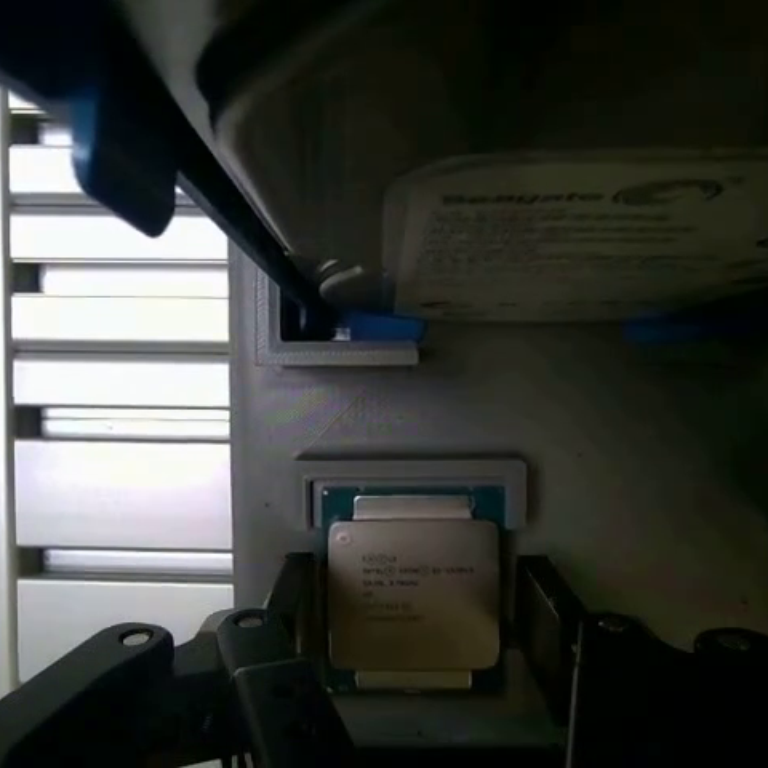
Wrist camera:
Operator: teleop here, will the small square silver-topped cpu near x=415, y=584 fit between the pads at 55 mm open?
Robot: Yes.
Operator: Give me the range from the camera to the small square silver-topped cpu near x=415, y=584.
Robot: 148 mm.
